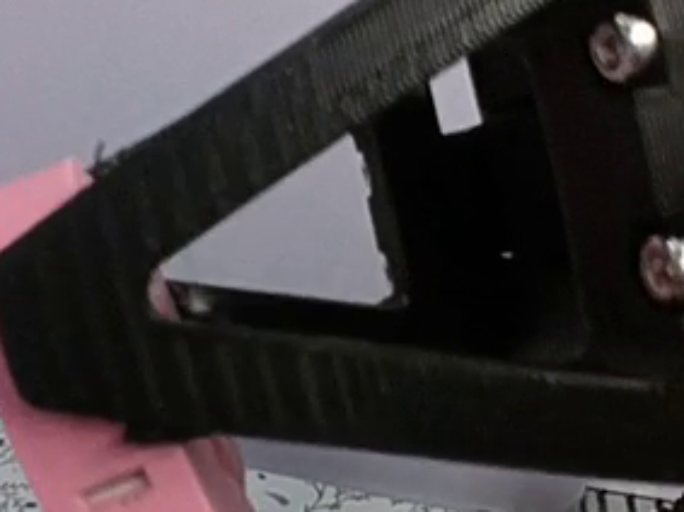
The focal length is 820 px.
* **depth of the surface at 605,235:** 2.9 in
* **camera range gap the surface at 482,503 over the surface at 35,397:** 26.3 in
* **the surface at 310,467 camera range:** 28.7 in
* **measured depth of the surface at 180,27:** 26.7 in
